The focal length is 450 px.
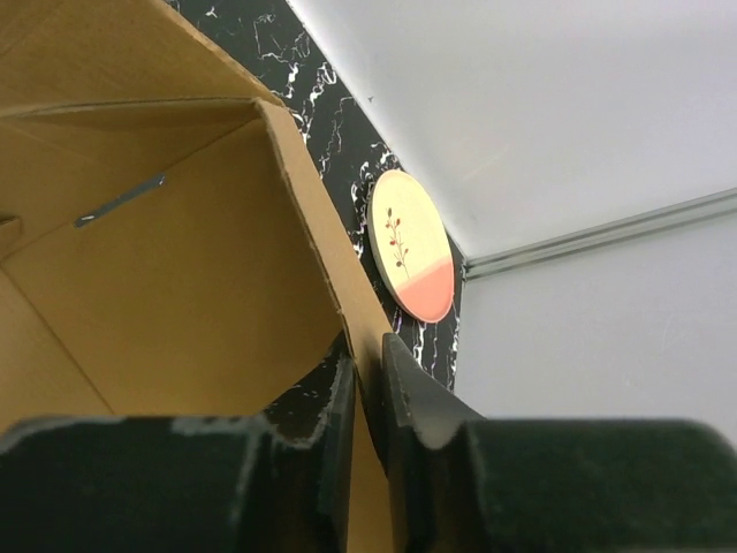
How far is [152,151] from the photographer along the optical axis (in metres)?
0.16

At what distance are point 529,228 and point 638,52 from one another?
301 mm

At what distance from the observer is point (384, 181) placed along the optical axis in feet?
1.88

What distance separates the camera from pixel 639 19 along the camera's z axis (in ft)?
1.59

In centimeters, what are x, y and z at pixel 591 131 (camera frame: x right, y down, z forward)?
(29.2, -20.0, 59.8)

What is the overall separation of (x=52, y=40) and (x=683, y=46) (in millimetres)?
608

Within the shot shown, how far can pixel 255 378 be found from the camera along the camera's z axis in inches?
7.51

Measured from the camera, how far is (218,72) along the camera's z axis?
13.2cm

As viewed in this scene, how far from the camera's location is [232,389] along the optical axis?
0.20m

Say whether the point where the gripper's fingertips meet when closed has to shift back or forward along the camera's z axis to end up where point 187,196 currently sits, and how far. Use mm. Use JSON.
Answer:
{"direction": "forward", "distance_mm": 26}

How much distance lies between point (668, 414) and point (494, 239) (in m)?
0.38

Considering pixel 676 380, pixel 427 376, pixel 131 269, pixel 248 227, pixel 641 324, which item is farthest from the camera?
pixel 641 324

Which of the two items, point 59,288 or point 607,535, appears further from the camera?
point 59,288

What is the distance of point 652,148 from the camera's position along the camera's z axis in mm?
599

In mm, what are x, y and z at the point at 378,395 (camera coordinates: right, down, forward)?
(1, 31, 121)

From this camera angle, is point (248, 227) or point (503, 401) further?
point (503, 401)

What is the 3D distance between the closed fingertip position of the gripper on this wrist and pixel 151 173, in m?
0.11

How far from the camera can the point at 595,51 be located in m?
0.52

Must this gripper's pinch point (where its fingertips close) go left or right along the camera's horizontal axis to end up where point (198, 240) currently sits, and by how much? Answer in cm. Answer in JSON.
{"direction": "left", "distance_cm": 6.8}

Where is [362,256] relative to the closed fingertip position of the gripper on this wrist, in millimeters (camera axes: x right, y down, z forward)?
(-10, -48, 360)

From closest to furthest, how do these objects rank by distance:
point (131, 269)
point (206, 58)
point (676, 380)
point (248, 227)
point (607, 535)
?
point (607, 535) < point (206, 58) < point (248, 227) < point (131, 269) < point (676, 380)

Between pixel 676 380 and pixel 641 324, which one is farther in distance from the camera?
pixel 641 324

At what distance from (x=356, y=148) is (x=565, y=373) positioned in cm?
41.1

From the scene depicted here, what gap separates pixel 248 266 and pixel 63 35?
0.298ft

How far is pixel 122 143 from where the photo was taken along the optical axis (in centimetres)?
15.6

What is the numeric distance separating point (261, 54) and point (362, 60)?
17.5 centimetres

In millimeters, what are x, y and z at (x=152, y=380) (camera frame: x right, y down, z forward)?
(-104, 47, 211)
